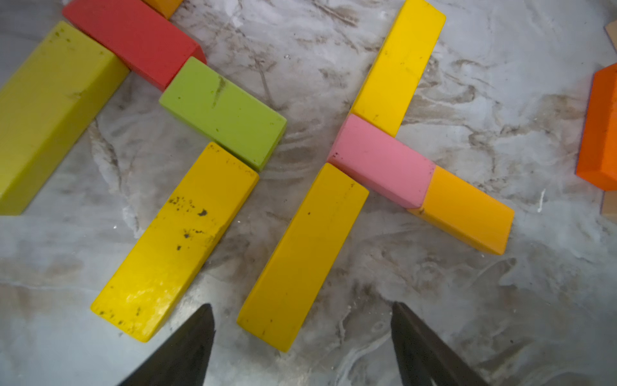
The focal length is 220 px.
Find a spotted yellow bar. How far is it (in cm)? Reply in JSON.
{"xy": [176, 241], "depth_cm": 10.5}
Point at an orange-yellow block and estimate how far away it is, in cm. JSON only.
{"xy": [464, 208], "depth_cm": 13.1}
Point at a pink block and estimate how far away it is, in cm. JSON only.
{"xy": [380, 160], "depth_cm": 12.5}
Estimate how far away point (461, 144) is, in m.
0.153
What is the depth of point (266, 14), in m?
0.140
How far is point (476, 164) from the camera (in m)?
0.153
